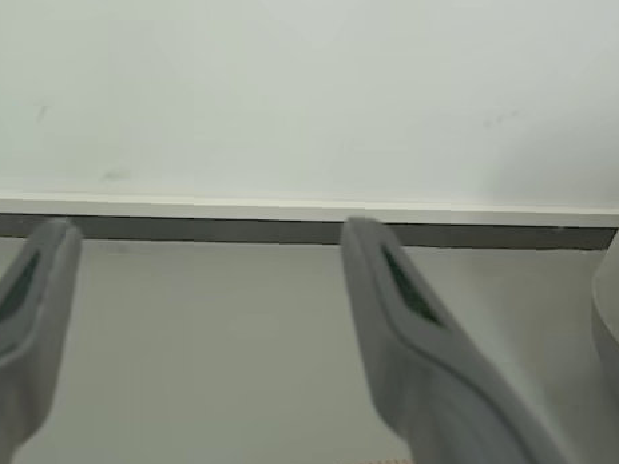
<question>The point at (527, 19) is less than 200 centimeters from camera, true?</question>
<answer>yes</answer>
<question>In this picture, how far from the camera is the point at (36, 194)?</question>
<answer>79.2 centimeters</answer>
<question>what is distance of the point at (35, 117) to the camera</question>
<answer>72.9 centimeters</answer>
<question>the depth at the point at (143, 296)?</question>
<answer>78.9 centimeters</answer>
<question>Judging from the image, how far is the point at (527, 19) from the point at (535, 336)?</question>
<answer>38.5 centimeters</answer>
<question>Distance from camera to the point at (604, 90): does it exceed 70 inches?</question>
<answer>no</answer>
